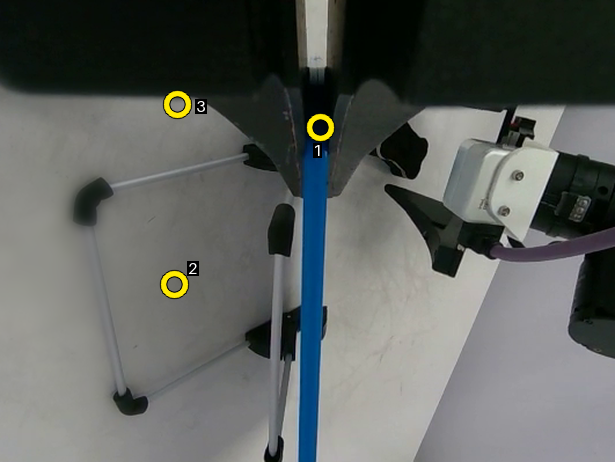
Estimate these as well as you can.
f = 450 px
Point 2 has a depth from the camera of 29.1 cm.
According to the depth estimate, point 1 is 10.3 cm from the camera.
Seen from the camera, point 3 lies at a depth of 25.5 cm.
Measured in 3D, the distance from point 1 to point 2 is 21.5 cm.
